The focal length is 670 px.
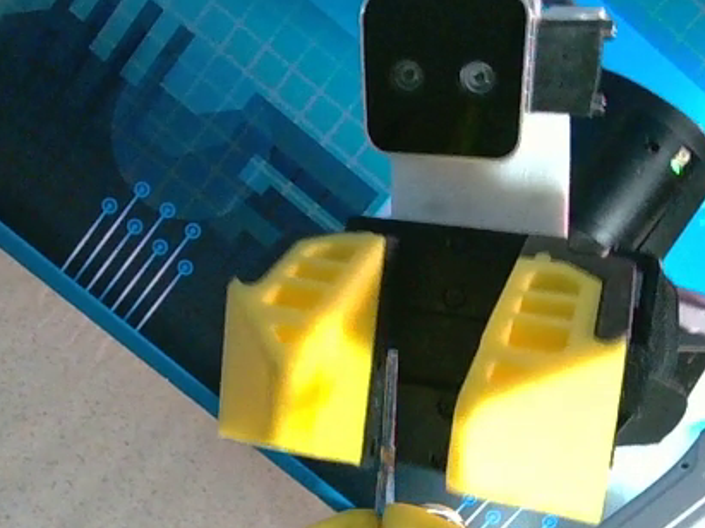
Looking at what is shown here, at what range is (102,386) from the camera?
62.2 cm

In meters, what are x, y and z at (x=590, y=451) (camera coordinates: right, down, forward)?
(0.042, 0.033, 0.114)

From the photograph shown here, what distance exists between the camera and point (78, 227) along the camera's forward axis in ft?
2.540

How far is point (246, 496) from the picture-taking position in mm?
629

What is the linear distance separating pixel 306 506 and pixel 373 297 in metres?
0.580

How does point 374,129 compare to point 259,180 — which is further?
point 259,180

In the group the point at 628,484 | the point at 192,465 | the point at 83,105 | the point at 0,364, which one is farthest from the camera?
the point at 83,105

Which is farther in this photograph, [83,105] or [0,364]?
[83,105]

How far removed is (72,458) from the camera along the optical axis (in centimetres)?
50.9

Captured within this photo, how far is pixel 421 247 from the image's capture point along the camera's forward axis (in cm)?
18.2

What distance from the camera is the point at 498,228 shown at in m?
0.188

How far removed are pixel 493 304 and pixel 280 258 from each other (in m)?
0.059

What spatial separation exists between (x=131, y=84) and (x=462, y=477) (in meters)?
0.732

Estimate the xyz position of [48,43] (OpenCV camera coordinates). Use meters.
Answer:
(-0.333, -0.241, 0.751)

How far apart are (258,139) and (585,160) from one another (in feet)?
1.817

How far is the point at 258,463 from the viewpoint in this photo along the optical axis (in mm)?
695

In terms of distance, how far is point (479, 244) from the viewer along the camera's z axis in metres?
0.177
